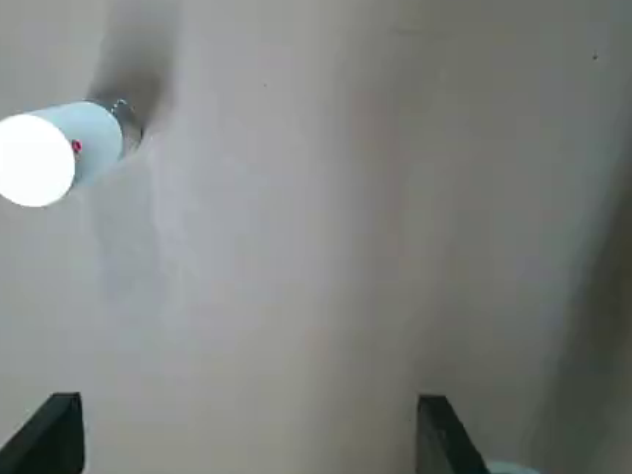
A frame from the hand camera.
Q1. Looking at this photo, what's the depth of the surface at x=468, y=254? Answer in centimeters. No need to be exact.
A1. 58 cm

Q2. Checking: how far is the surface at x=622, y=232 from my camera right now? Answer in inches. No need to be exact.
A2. 23 in

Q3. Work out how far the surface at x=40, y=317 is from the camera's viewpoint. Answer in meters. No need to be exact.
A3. 0.57 m

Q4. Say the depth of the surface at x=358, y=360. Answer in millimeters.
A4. 603 mm

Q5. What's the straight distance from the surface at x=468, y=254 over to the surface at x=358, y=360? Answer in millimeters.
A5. 157 mm

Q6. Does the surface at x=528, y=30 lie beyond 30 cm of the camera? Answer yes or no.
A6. yes

